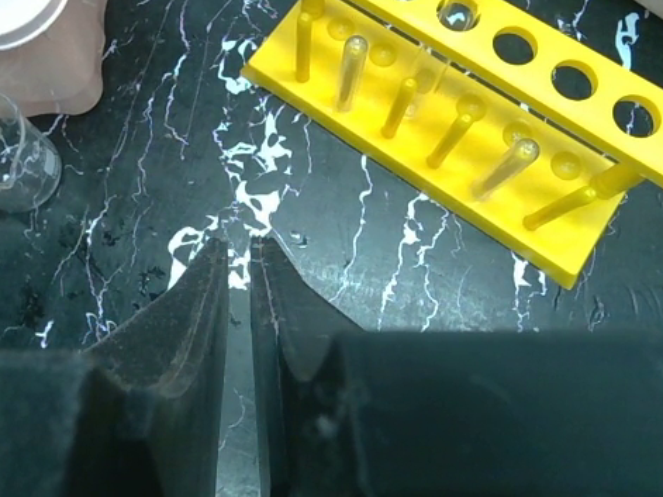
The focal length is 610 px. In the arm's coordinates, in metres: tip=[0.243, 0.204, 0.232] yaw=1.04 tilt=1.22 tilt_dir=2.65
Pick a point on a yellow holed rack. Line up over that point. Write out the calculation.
Yellow holed rack: at (537, 193)
Going straight down, the gripper lands at: (264, 326)
Gap right in the picture ≈ 0.160 m
Gap up in the picture ≈ 0.071 m
Picture right, in the arm's axes = (cos(yaw), sin(yaw)) = (cos(1.04), sin(1.04)) = (0.506, 0.862)
Picture up, in the arm's axes = (-sin(yaw), cos(yaw)) = (-0.862, 0.506)
Move = gap right × picture right + gap up × picture up = 0.160 × (0.506, 0.862) + 0.071 × (-0.862, 0.506) = (0.020, 0.174) m
Goal = tip + move = (0.243, 0.204) + (0.020, 0.174) = (0.263, 0.378) m
Length of the move = √(0.020² + 0.174²) = 0.175 m
Already lined up (within 0.02 m)? 0.175 ≥ 0.02, so no
